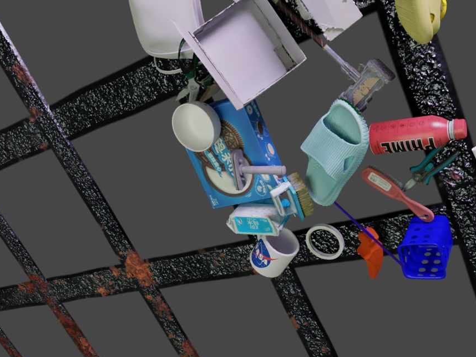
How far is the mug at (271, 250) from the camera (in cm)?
123.0
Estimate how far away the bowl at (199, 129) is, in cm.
108.2
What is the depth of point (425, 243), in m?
0.991
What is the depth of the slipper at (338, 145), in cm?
102.7
